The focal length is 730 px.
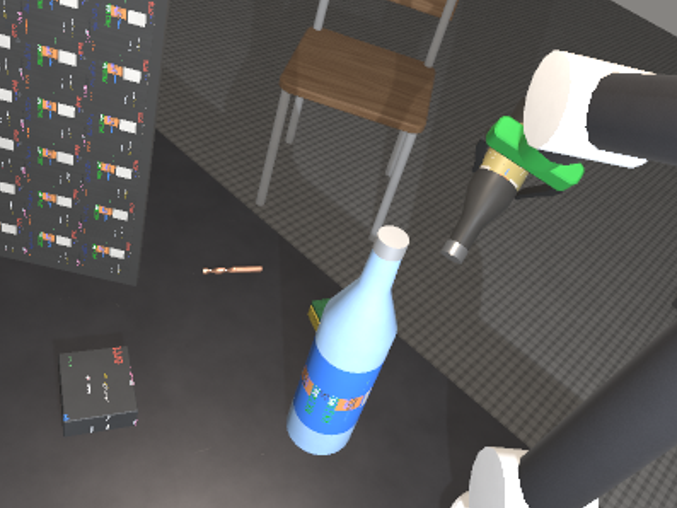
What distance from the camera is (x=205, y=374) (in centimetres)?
87.6

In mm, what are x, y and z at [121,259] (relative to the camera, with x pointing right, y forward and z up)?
(-233, 812, -5)

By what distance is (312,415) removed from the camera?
0.79 m

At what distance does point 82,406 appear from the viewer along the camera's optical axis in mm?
780

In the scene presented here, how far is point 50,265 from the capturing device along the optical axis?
2.714 feet

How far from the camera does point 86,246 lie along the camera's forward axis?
2.634ft

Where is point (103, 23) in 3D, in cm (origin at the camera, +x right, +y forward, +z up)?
(-19.9, 62.5, 19.7)

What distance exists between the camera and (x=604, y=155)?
61.7 centimetres

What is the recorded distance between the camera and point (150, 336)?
2.940 feet

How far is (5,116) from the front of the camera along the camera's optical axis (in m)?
0.70

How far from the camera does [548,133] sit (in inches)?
23.83
